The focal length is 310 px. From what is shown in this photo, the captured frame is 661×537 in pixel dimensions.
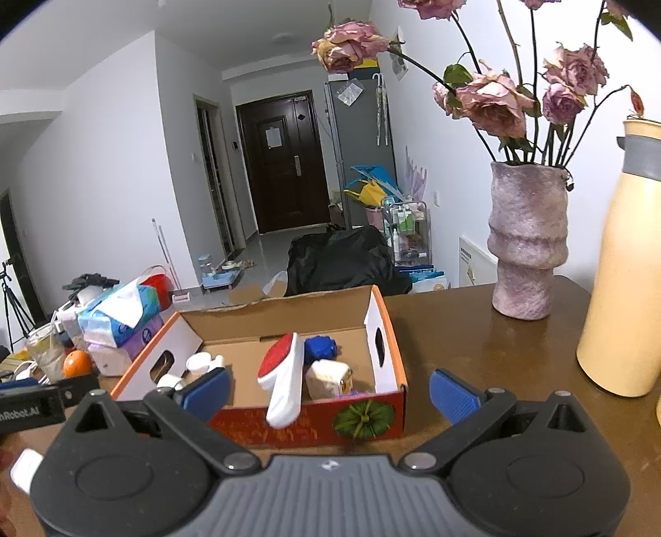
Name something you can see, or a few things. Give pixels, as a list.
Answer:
- yellow flask (624, 264)

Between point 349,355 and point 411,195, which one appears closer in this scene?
point 349,355

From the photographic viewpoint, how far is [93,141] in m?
2.03

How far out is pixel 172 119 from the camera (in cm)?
224.1

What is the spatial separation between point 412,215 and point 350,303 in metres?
1.46

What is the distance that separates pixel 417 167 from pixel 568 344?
6.187ft

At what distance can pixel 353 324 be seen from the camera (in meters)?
0.47

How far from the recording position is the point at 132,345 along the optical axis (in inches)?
16.90

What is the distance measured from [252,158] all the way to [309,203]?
1146 millimetres

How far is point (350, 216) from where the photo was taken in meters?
2.93

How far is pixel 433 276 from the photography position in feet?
5.46

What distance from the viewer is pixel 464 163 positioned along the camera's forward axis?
3.784 ft

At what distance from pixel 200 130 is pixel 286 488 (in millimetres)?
3856

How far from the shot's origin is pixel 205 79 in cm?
287.6

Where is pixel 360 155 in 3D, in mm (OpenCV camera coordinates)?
(269, -1341, 2661)

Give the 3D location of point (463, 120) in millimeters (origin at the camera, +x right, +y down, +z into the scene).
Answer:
(550, -738, 1037)

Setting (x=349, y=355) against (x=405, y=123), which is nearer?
(x=349, y=355)

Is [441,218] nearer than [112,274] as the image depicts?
Yes
